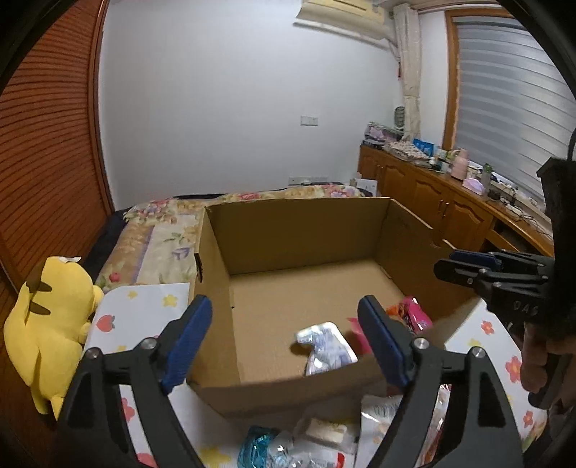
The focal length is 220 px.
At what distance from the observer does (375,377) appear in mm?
176

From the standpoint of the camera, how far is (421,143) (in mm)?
1590

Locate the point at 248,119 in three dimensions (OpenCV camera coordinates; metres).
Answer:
(-0.324, -1.032, 1.700)

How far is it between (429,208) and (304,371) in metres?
1.57

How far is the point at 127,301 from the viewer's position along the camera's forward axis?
27.5cm

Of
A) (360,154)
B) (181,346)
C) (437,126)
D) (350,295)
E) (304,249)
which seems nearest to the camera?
(181,346)

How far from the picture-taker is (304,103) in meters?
1.73

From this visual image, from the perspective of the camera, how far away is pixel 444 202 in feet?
3.95

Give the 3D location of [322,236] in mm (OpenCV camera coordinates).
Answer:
(58, -4, 353)

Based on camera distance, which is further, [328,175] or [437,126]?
[328,175]

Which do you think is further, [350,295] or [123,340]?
[350,295]

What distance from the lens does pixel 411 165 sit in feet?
4.78

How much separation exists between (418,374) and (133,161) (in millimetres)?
2212

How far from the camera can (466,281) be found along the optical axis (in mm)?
128

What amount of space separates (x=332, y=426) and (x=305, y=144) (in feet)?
6.92

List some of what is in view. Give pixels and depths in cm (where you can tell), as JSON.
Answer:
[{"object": "open cardboard box", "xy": [299, 234], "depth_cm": 34.1}, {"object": "brown bun", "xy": [414, 317], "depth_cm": 25.2}, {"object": "silver-blue snack packet", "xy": [324, 346], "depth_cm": 23.1}, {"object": "yellow plush toy", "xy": [50, 324]}]

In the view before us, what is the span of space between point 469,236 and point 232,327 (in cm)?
143.8

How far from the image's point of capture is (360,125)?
6.449 feet
